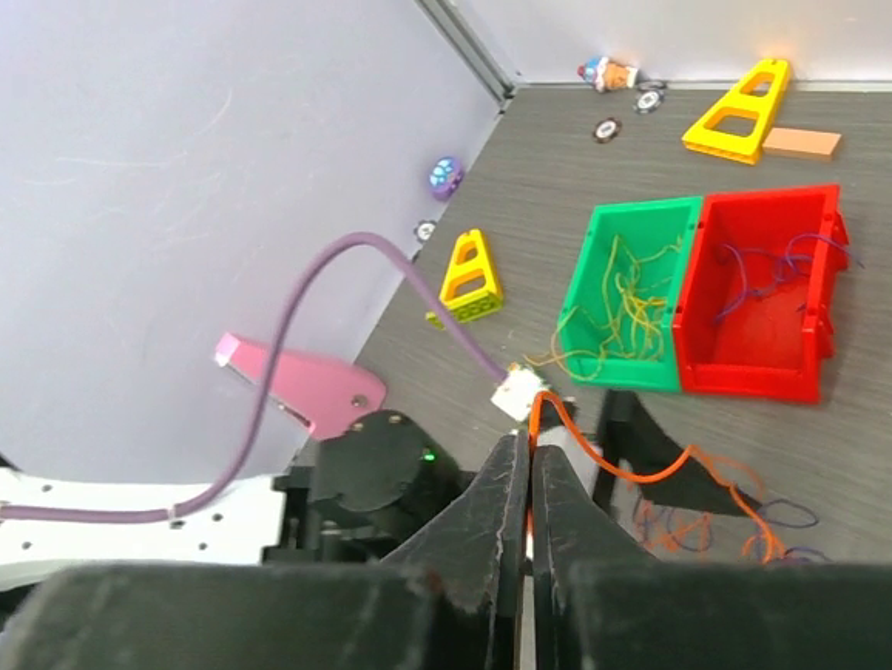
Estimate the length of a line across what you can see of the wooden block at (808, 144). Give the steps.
True size ≈ 7.3 cm
Opposite edges: (764, 140), (835, 147)
Apparent size = √((835 - 764)² + (147 - 140)²) = 71 px
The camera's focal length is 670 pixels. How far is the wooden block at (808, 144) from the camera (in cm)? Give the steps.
Depth = focal length · true size / apparent size = 670 · 7.3 / 71 = 68.9 cm
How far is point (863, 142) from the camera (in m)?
0.653
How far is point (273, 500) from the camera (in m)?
0.401
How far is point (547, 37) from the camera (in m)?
0.900
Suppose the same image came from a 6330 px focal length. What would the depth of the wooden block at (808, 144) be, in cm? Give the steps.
Depth = focal length · true size / apparent size = 6330 · 7.3 / 71 = 650.8 cm
